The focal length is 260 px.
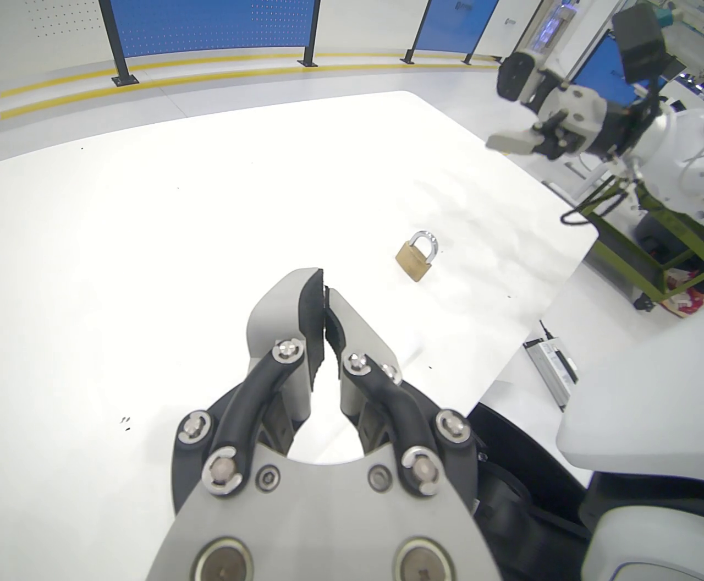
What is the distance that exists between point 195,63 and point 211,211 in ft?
7.145

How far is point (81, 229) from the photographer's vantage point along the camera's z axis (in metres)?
0.279

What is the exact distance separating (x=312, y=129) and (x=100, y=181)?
1.149 feet

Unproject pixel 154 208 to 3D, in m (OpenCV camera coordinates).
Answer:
(-0.220, -0.105, 0.316)

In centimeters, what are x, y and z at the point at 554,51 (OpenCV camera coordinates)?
(383.5, -419.3, 405.5)

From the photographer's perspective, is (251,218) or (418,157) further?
(418,157)

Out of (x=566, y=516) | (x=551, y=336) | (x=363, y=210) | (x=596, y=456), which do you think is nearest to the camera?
(x=596, y=456)

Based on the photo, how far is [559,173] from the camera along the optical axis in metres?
2.256

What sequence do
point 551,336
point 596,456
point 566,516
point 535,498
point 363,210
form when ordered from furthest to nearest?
1. point 551,336
2. point 535,498
3. point 566,516
4. point 363,210
5. point 596,456

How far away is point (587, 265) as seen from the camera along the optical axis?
61.25 inches

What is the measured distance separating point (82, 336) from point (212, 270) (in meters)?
0.130

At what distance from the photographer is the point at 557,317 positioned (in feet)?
4.142

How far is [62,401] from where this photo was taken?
0.647ft

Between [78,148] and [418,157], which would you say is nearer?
[78,148]

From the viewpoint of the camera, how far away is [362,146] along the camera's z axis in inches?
19.42

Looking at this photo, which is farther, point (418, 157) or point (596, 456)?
point (418, 157)

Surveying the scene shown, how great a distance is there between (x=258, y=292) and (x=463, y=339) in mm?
247

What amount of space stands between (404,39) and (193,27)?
7.545 ft

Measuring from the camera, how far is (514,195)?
0.532 metres

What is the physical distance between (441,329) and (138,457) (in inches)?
12.48

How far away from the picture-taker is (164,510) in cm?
17.8

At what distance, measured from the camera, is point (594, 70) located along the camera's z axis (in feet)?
12.448

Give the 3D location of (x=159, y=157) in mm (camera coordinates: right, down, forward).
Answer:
(-249, -195, 364)
